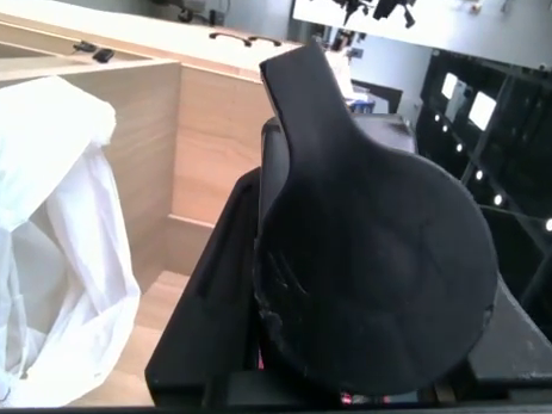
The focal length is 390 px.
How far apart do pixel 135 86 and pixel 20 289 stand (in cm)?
32.2

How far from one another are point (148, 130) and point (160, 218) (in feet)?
0.708

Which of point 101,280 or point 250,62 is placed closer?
point 101,280

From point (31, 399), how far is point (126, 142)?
1.207ft

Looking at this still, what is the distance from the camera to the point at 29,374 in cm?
39.4

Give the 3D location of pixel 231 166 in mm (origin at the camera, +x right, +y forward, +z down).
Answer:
(-89, 805, -84)

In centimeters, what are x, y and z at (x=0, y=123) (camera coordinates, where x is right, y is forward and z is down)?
(-22.4, 32.4, -6.8)

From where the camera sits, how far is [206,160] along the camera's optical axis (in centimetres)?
81.0

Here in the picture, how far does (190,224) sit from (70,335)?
0.400 meters

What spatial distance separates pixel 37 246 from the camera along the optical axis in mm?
459

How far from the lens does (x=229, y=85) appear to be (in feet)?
2.453

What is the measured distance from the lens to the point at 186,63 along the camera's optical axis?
0.753 meters

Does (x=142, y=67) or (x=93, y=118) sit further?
(x=142, y=67)

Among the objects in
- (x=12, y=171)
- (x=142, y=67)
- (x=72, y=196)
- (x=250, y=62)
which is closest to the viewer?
(x=12, y=171)

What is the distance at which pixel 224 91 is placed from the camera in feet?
2.470

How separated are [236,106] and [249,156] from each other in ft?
0.333

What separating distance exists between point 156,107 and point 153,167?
11.3cm

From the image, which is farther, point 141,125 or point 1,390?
point 141,125

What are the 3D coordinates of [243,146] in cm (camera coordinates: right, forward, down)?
(-6.3, 78.5, -12.2)

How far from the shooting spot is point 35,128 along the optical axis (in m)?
0.334

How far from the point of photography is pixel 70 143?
1.137 feet

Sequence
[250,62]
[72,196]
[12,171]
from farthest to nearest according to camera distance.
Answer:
1. [250,62]
2. [72,196]
3. [12,171]

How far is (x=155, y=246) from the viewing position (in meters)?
0.838
